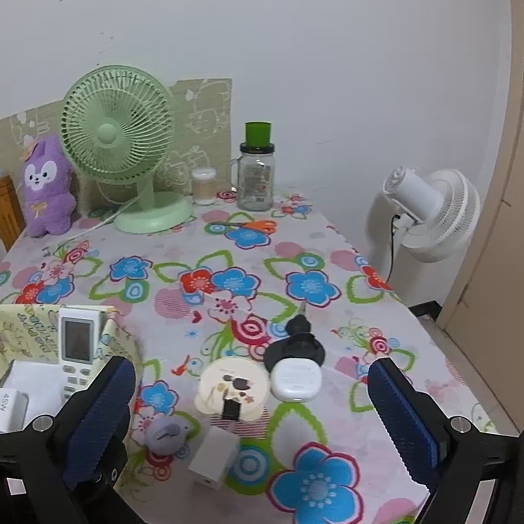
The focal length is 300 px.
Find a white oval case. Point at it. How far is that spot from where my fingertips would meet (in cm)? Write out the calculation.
Where the fingertips would meet: at (253, 359), depth ≈ 12.9 cm
White oval case: at (296, 380), depth ≈ 28.2 cm
Forward = object depth − fingertip depth = 28.2 − 12.9 = 15.3 cm
Right of the fingertips ≈ 4.4 cm
Down from the fingertips ≈ 6.5 cm
Total distance = √(forward² + right² + down²) = √(15.3² + 4.4² + 6.5²) = 17.2 cm
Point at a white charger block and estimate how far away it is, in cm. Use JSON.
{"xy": [213, 460], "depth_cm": 20.2}
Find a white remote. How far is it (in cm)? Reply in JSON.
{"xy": [76, 348], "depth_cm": 22.8}
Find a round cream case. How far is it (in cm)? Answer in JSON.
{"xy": [232, 385], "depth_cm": 29.1}
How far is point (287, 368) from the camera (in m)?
0.290
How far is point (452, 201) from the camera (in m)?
0.634
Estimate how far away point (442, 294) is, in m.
1.296
